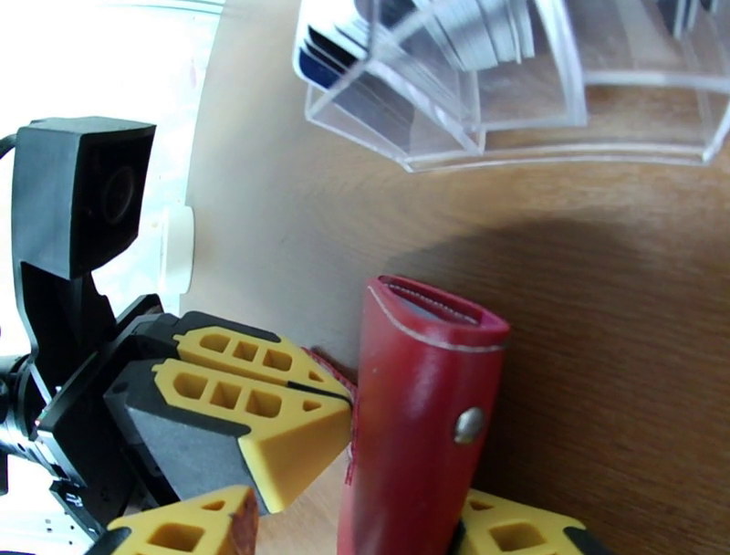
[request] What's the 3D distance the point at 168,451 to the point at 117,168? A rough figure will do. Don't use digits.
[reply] three inches
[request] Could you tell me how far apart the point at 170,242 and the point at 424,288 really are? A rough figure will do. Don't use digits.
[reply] sixteen inches
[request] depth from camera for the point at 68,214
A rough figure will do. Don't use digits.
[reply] three inches
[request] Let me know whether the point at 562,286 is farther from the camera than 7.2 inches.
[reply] no
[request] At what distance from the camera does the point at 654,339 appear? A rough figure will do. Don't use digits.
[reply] two inches
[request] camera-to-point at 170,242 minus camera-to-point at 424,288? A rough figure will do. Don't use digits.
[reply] thirteen inches
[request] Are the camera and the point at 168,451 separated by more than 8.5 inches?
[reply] no
